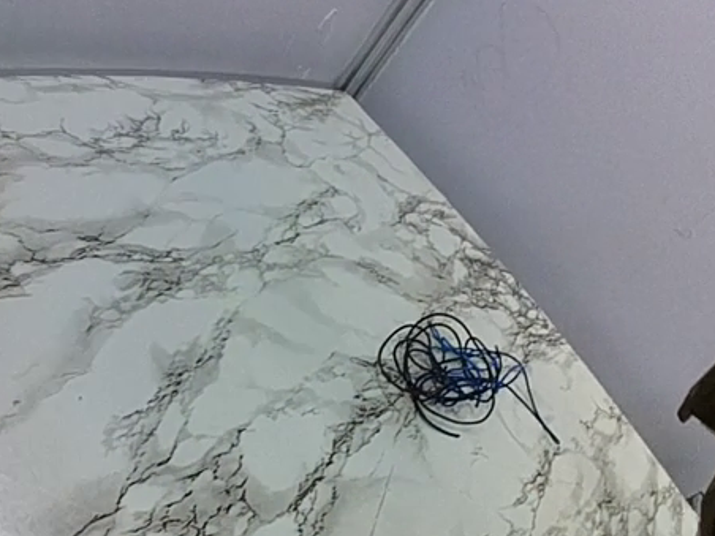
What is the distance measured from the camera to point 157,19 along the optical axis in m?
0.456

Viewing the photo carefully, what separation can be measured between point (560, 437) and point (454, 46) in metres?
0.489

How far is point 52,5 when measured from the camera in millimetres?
367

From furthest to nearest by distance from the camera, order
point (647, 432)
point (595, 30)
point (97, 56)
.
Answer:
point (647, 432) → point (595, 30) → point (97, 56)

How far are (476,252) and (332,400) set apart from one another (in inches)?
12.23

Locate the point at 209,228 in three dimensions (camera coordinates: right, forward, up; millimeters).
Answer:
(-107, 376, 29)

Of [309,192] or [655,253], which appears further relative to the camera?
[655,253]

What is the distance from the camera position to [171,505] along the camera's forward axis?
0.752 feet

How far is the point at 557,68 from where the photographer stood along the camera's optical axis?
57.2 centimetres

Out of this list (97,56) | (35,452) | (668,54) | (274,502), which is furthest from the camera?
(668,54)

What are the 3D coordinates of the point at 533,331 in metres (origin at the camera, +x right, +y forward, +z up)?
(0.185, 0.538, -0.065)

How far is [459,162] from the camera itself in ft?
2.205

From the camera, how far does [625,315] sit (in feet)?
1.873

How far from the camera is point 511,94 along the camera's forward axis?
613 millimetres

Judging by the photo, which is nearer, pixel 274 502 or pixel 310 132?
pixel 274 502

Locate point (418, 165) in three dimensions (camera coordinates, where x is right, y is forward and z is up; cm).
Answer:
(8.2, 71.0, 13.9)

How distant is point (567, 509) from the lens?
0.379 metres

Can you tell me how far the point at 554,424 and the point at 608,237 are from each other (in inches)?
9.57

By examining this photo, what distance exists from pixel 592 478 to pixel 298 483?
0.971 feet

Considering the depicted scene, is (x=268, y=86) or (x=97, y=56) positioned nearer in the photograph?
(x=97, y=56)

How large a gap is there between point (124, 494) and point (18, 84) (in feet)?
1.104

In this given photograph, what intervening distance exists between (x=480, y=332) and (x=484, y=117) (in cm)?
30.0

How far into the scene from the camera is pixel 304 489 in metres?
0.276
